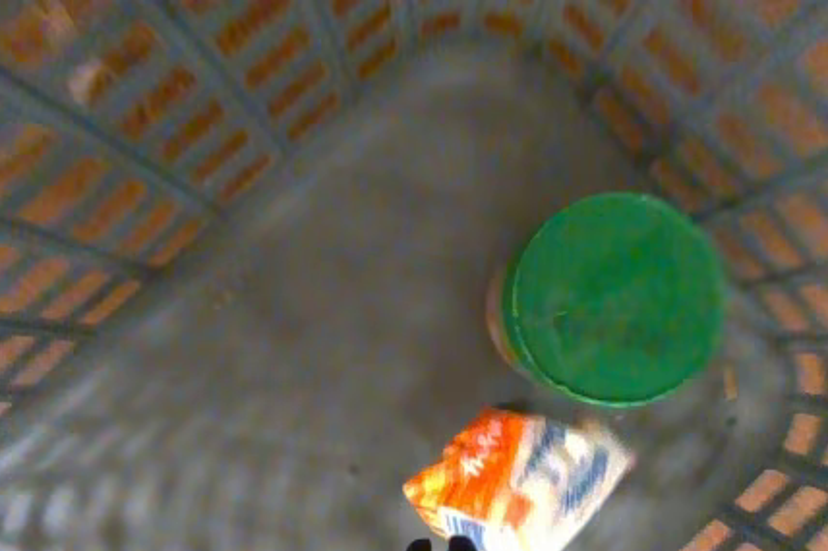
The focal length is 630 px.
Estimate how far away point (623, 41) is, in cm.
21.0
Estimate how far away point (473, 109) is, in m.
0.265
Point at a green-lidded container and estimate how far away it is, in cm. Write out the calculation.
Pixel: (606, 298)
Opposite edges: (546, 383), (689, 221)
Apparent size = sqrt((689 - 546)^2 + (383 - 221)^2) = 216 px
Real size: about 6.4 cm
Depth = focal length * real size / apparent size = 630 * 6.4 / 216 = 18.7 cm
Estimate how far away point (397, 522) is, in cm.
27.6
